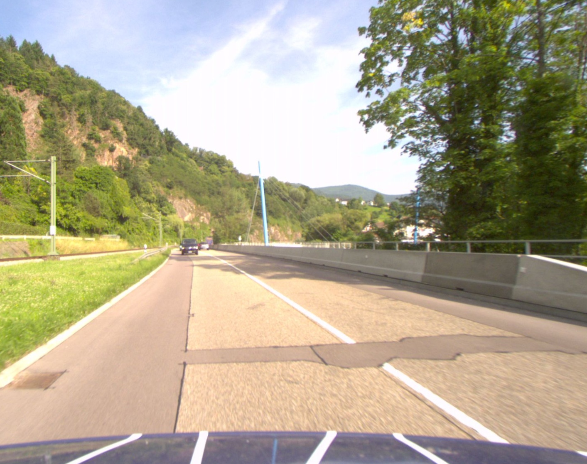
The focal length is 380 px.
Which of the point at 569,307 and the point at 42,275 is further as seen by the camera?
the point at 42,275

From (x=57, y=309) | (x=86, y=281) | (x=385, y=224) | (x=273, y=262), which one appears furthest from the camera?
(x=385, y=224)

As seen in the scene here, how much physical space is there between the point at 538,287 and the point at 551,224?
6478 mm

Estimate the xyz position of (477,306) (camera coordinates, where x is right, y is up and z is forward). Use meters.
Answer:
(3.83, -1.66, 9.50)

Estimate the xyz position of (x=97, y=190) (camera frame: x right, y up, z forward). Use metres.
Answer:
(-40.86, 8.89, 71.84)

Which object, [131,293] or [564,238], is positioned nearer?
[131,293]

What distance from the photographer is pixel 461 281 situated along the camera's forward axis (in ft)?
33.8

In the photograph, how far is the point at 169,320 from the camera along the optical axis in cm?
762

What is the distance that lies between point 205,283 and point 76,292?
17.5 feet

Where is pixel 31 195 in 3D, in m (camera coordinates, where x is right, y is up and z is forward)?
(-43.24, 6.13, 54.49)

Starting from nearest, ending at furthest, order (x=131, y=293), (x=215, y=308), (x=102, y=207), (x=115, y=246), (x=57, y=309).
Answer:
(x=57, y=309), (x=215, y=308), (x=131, y=293), (x=115, y=246), (x=102, y=207)

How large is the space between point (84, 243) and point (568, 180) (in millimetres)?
49055

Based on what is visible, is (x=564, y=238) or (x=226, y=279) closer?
(x=564, y=238)

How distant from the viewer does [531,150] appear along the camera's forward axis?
14.0 m

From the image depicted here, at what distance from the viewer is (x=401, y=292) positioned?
11.7m

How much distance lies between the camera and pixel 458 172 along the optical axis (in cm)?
2040

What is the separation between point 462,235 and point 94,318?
17.0 meters

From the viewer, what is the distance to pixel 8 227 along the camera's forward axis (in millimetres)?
34860

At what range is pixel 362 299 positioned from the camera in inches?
410

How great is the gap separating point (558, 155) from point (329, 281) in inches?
307

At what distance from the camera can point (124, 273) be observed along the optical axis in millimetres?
15804

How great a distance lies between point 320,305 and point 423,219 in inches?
829

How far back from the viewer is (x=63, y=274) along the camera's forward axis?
49.3ft
